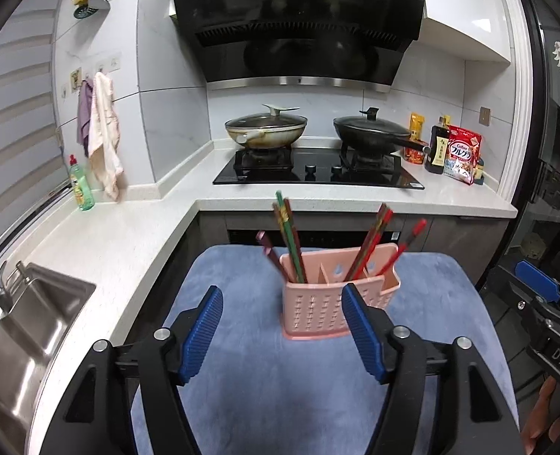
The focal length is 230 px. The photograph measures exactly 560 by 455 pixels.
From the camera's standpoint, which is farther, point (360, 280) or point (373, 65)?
point (373, 65)

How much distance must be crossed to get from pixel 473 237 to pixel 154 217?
1188 mm

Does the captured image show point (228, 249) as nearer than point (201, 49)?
Yes

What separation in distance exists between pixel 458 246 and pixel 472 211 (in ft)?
0.58

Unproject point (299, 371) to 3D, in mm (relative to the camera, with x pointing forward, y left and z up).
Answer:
(310, -31, -228)

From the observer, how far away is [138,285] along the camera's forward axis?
14.98 inches

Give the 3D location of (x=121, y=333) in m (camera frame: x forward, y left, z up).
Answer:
(0.308, 0.285, -0.191)

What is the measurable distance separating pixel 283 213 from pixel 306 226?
1.396ft

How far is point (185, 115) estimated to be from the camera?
813 mm

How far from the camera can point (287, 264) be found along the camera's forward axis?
327mm

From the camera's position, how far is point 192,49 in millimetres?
728

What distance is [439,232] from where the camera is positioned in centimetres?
70.9

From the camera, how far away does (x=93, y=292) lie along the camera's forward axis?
349mm

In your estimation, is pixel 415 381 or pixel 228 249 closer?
pixel 415 381

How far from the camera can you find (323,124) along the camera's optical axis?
1.08m

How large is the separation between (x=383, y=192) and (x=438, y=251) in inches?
14.77

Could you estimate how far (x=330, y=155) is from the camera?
3.223 feet
